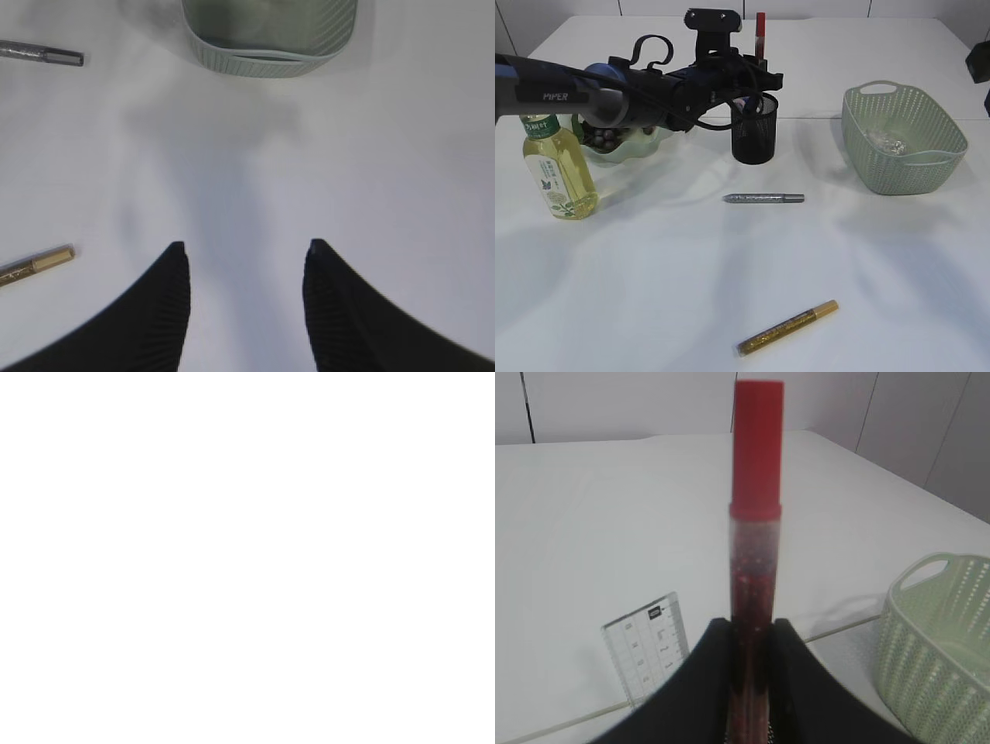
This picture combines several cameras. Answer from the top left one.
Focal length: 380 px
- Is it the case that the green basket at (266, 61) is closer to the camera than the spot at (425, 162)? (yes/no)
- Yes
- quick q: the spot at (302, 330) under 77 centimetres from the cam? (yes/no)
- Yes
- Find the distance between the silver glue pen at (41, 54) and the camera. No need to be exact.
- 36 centimetres
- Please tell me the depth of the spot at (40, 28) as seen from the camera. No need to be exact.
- 37 centimetres
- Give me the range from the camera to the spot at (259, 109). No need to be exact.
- 40 centimetres
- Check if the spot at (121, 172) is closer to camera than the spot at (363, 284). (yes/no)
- No
